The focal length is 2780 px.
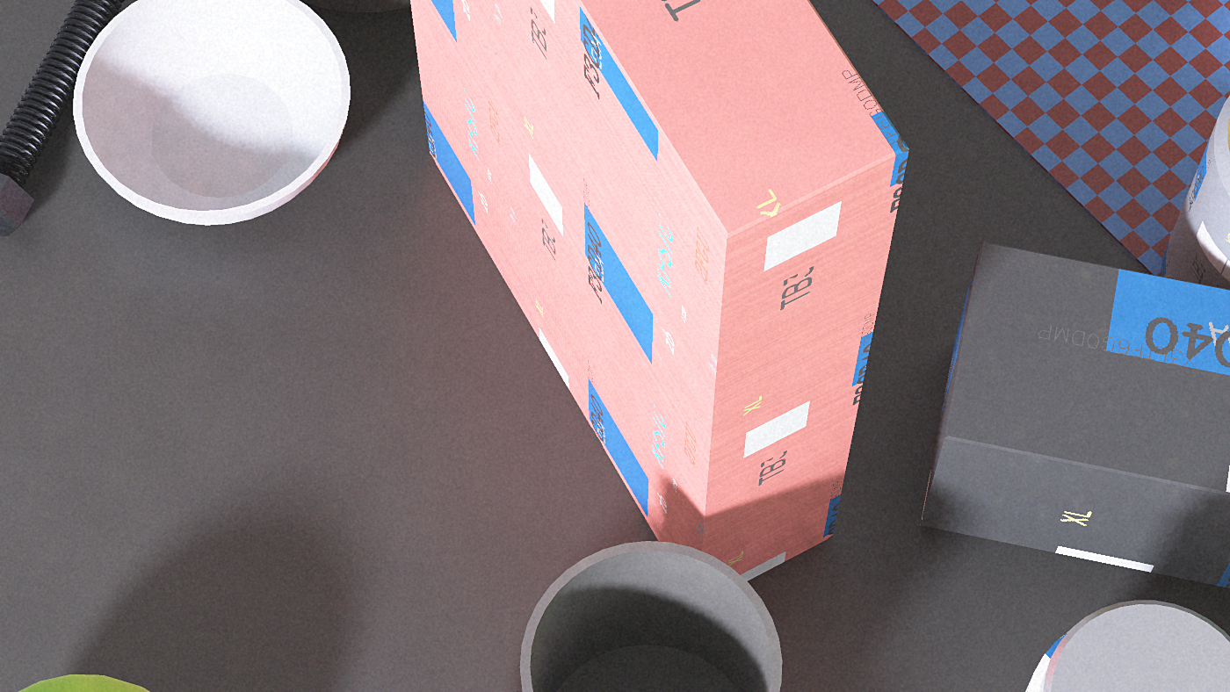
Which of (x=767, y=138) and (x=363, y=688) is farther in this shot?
(x=363, y=688)

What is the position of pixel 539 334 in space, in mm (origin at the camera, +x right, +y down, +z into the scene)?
(-26, -4, 966)

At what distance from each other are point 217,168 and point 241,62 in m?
0.043

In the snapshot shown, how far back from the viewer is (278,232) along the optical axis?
3.246 feet

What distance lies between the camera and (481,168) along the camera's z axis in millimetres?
926

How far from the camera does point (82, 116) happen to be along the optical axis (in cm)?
97.2

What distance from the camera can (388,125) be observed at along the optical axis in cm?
100.8

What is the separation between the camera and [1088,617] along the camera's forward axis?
2.654ft

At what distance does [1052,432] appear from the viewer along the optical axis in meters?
0.872

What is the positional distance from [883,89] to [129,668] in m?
0.340

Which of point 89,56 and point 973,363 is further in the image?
point 89,56

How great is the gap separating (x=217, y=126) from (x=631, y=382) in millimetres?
223

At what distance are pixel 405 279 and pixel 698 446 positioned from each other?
7.81 inches

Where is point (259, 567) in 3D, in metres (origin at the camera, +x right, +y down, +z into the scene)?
(-0.120, 0.075, 0.937)

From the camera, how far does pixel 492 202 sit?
936 mm

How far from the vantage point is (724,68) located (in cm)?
70.2

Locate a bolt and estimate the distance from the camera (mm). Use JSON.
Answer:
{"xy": [46, 104], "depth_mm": 991}

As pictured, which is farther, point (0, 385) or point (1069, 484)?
point (0, 385)
